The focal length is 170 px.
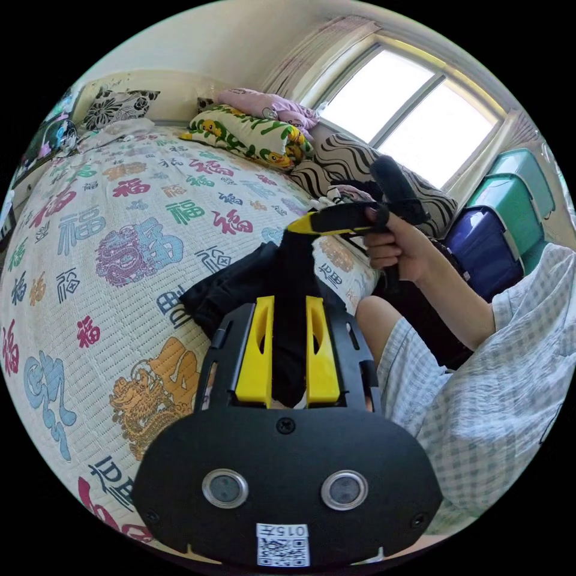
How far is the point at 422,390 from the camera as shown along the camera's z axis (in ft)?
0.904

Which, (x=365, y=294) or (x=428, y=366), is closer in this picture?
(x=428, y=366)

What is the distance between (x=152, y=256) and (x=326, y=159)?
4.404 ft

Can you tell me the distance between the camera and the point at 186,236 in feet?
1.160

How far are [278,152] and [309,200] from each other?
43.3 centimetres

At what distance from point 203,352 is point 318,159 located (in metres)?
1.463

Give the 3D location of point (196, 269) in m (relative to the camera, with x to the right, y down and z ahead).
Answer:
(-0.199, -0.053, 0.323)

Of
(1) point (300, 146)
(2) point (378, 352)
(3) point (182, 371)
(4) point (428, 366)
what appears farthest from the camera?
(1) point (300, 146)

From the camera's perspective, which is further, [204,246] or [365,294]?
[365,294]

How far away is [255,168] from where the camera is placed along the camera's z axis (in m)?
0.932

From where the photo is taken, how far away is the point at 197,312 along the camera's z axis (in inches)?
9.59

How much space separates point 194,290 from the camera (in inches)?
10.76

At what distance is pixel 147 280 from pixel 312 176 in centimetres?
128.4

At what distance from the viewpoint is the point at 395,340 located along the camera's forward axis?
0.409m

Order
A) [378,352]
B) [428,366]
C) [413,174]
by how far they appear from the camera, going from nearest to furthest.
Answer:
[428,366], [378,352], [413,174]

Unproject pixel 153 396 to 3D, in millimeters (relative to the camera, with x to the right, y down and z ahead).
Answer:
(-202, 151, 170)

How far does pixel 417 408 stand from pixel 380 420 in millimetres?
375

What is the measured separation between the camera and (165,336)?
0.745 feet

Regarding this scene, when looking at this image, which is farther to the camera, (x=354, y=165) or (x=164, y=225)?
(x=354, y=165)

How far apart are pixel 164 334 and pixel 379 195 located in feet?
3.470

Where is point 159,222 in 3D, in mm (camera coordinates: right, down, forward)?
(-334, -184, 330)

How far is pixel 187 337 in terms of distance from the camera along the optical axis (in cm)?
24.7

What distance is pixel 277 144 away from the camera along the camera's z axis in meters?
0.877
